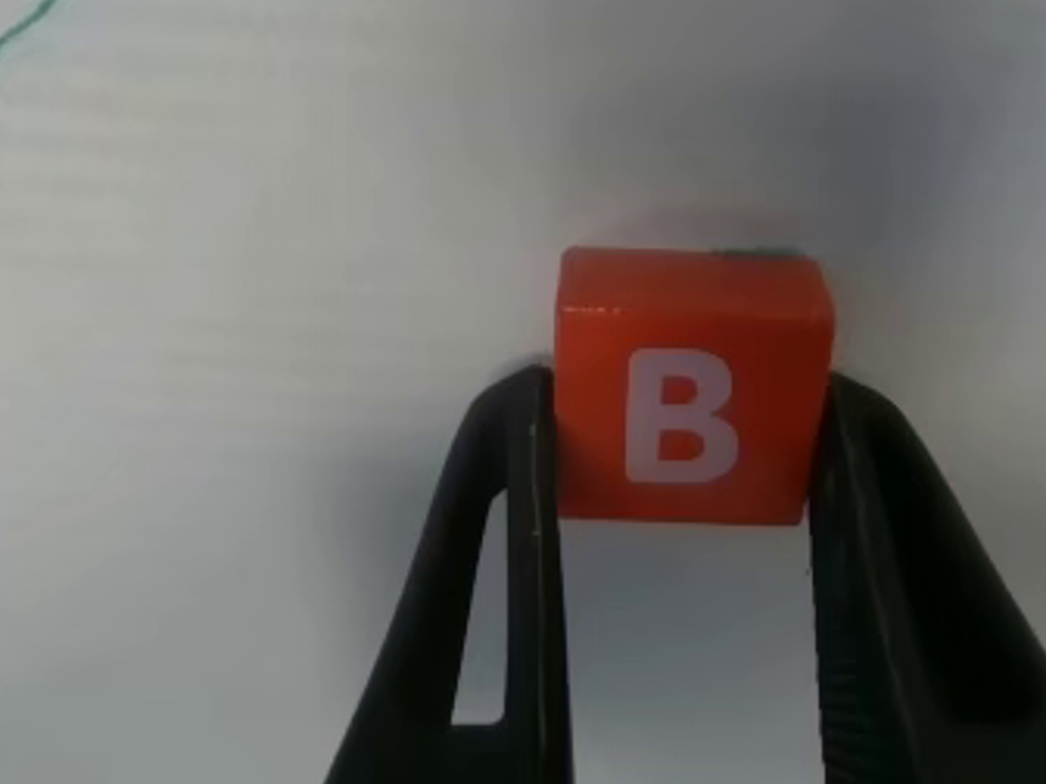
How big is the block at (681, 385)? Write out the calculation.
Actual size ~ 3.0 cm
Endpoints: (556, 380), (824, 392)
Size in the image = sqrt((824 - 556)**2 + (392 - 380)**2) = 268 px
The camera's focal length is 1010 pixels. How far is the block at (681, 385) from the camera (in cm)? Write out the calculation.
Distance = focal length * actual size / size in the image = 1010 * 3.0 / 268 = 11.3 cm
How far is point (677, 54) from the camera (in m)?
0.106
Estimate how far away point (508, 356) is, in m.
0.127
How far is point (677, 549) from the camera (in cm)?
14.3
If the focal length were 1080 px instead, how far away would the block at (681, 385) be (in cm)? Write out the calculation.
Distance = focal length * actual size / size in the image = 1080 * 3.0 / 268 = 12.1 cm
